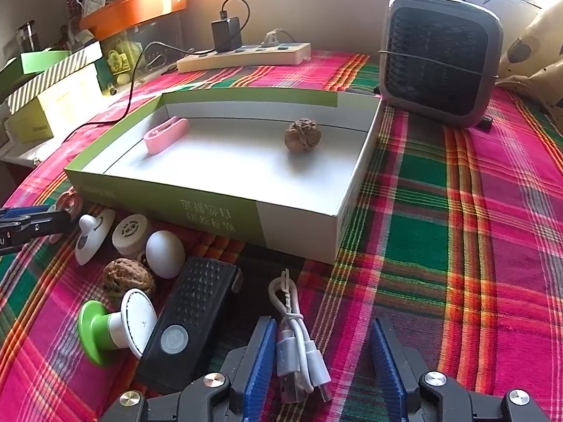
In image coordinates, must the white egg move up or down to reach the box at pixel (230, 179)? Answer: up
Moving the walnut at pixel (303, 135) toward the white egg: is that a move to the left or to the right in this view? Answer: left
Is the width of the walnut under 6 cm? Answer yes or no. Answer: yes
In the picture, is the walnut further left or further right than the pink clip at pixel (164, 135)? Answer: right
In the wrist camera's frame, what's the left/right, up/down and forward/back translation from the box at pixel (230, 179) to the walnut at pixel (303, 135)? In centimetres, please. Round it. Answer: right by 5 cm; up by 3 cm; forward by 0 cm
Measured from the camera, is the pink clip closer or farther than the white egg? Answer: farther
